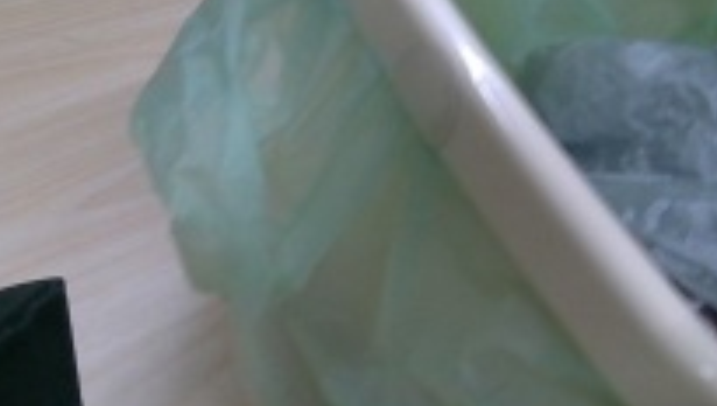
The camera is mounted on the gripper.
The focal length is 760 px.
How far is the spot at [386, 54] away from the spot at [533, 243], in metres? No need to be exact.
0.04
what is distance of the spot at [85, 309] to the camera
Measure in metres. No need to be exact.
0.25
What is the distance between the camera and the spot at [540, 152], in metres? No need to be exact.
0.13
